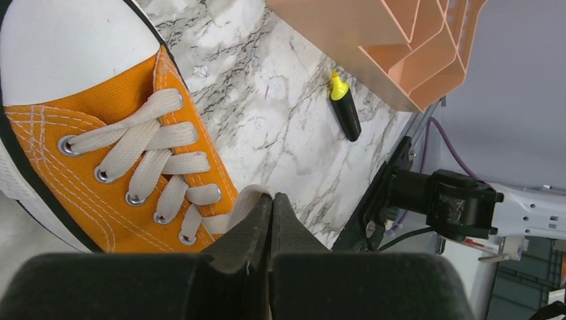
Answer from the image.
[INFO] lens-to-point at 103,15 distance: 0.117 meters
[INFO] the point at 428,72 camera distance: 0.392 meters
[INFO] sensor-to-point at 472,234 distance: 0.401 meters
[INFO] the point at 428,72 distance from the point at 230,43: 0.282 meters
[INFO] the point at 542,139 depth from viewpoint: 0.625 meters
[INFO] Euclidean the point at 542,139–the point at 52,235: 0.806 meters
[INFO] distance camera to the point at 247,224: 0.103 meters
